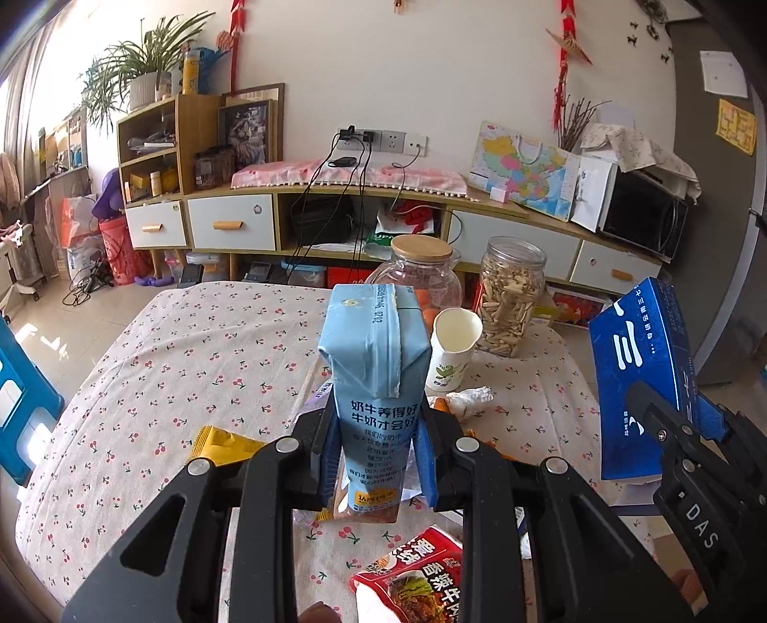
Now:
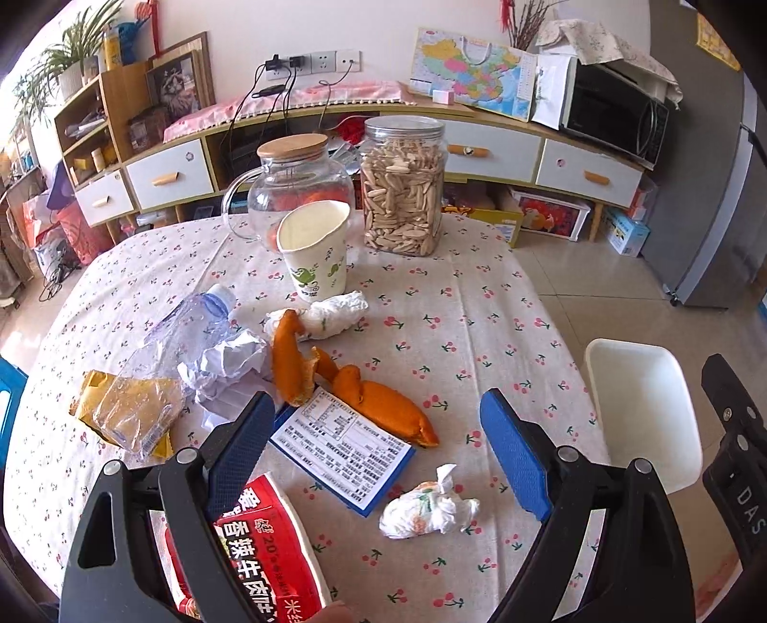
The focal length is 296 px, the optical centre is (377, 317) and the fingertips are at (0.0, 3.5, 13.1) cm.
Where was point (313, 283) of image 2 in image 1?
[450, 377]
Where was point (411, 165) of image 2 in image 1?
[523, 288]
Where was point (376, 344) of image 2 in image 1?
[492, 426]
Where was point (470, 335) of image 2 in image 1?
[553, 420]
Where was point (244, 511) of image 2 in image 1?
[424, 556]
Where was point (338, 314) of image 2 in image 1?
[474, 404]
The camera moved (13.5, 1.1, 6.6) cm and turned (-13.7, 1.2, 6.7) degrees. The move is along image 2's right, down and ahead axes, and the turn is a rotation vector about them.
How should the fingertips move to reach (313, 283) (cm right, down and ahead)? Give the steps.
In image 1: (450, 377)
Lens distortion: small
With the camera's turn undone = (450, 377) rotated by (13.7, -1.2, -6.7) degrees = (445, 297)
Shift in x = 445 - 313 = 132 px
Pixels from centre = 445 - 377 = 68 px
Depth = (focal length · move right - pixels from centre · move ahead) / shift = (296 · 13.5 - 68 · 6.6) / 132 = (3996 - 448.8) / 132 = 3547.2 / 132 = 26.9 cm
Right of the camera = (x - centre x) · depth / focal length = (313 - 377) · 26.9 / 296 = -5.8 cm
Down from the camera = (y - centre y) · depth / focal length = (283 - 317) · 26.9 / 296 = -3.1 cm
Offset = (right, down, depth) - fingertips = (-5.8, -3.1, 26.9) - (0.0, 3.5, 13.1) = (-5.8, -6.6, 13.8) cm
Would the fingertips close on that exact spot? no
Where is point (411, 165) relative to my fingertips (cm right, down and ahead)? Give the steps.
In image 1: (523, 288)
Lens distortion: too large to triangulate
Depth ≈ 26.2 cm
Right of the camera ≈ 3.3 cm
Down from the camera ≈ -14.9 cm
Offset = (right, down, depth) - fingertips = (3.3, -14.9, 26.2) - (0.0, 3.5, 13.1) = (3.3, -18.4, 13.1) cm
Would the fingertips close on that exact spot? no
